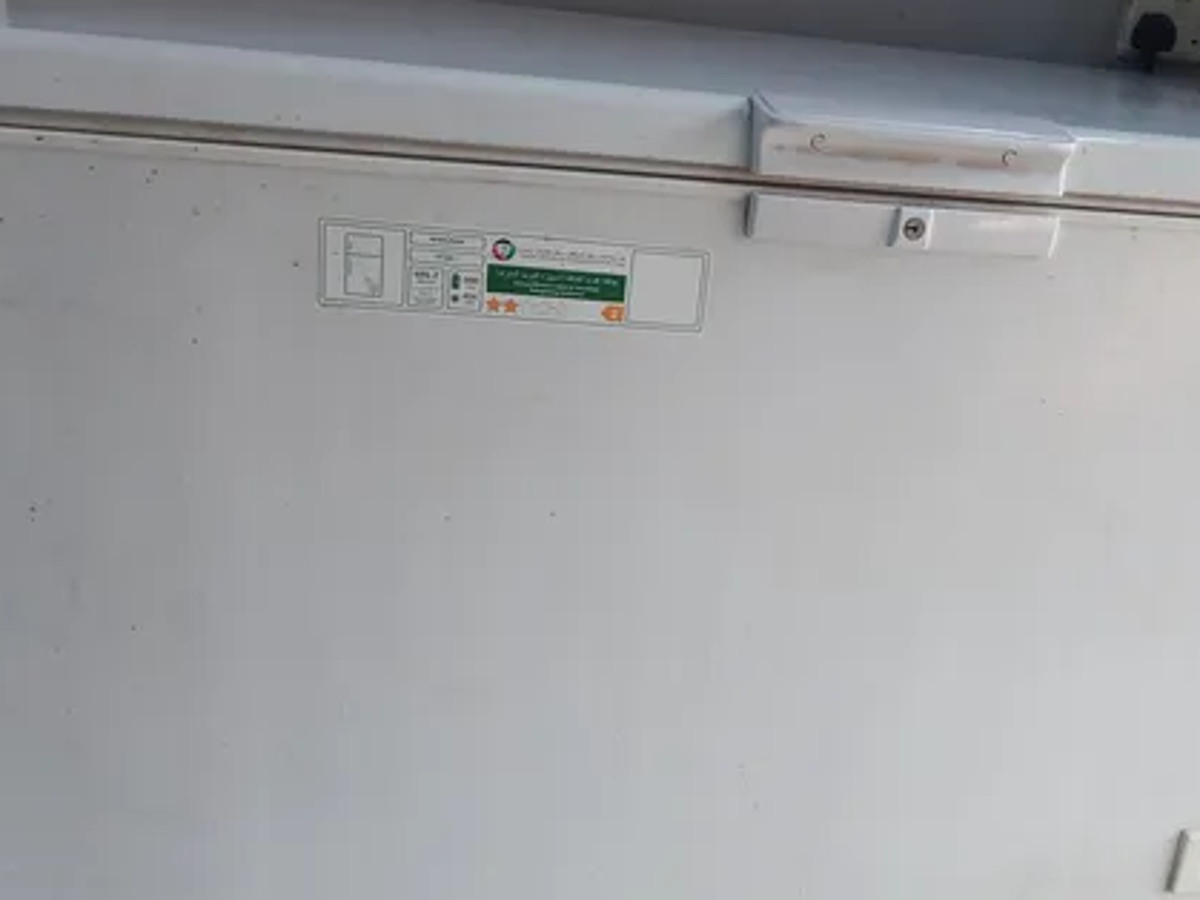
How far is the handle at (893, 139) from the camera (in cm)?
90.3
